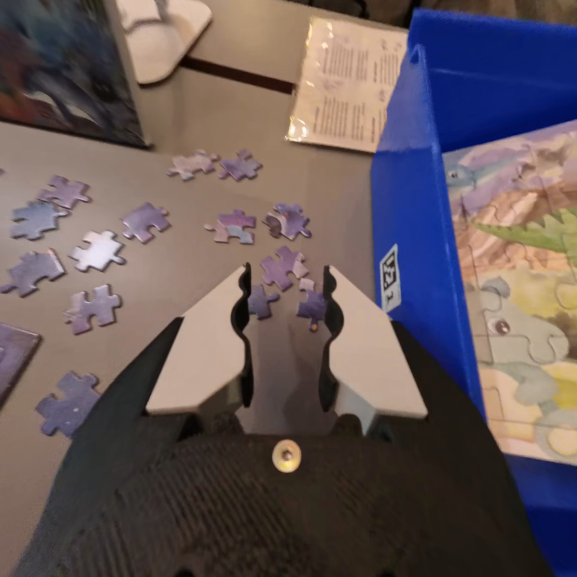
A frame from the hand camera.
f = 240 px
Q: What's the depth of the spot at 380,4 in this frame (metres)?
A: 1.651 m.
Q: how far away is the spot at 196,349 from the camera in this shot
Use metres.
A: 0.079 m.
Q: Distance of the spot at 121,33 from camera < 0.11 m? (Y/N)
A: N.
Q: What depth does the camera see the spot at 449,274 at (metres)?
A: 0.088 m.
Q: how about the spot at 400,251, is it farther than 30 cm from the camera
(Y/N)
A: N.
